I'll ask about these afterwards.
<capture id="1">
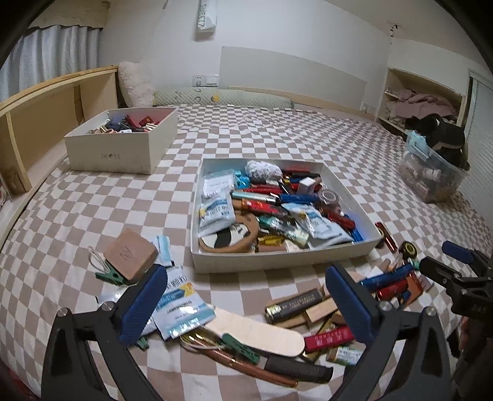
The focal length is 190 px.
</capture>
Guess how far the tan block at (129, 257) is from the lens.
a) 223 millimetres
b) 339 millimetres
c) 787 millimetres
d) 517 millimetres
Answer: a
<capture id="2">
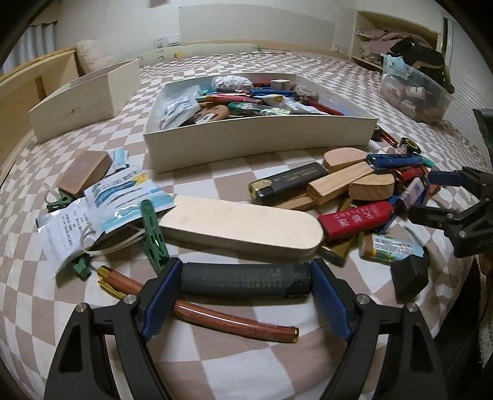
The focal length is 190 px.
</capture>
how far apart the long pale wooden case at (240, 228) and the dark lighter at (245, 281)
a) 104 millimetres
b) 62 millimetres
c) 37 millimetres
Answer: c
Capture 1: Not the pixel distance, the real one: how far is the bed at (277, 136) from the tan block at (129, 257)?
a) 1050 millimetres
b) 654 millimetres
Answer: b
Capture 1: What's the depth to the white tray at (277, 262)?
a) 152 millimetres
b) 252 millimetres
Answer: b
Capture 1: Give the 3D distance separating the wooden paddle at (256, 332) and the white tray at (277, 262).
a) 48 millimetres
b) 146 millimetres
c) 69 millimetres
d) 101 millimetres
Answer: d
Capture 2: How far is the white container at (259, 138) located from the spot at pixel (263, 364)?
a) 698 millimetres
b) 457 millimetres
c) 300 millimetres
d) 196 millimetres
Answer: d
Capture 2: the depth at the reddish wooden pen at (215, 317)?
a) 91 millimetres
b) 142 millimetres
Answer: a
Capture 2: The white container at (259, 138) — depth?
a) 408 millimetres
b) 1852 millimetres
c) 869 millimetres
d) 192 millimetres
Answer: d
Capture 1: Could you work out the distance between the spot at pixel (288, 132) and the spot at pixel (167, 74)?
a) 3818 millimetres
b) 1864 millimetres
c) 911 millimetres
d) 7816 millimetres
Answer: c
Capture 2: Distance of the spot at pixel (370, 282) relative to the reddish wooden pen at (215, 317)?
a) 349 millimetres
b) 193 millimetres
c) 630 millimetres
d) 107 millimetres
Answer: d
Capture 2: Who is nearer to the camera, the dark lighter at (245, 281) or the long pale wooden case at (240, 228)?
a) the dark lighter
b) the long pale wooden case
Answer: a
